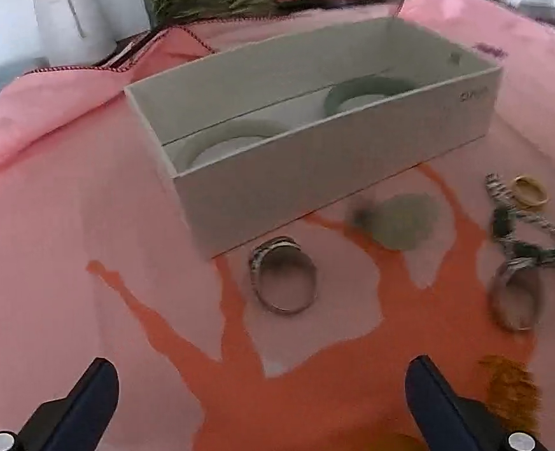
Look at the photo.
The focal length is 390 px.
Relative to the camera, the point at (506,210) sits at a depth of 0.163m.
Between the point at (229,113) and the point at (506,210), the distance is 0.161m.
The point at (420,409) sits 0.093m from the camera.
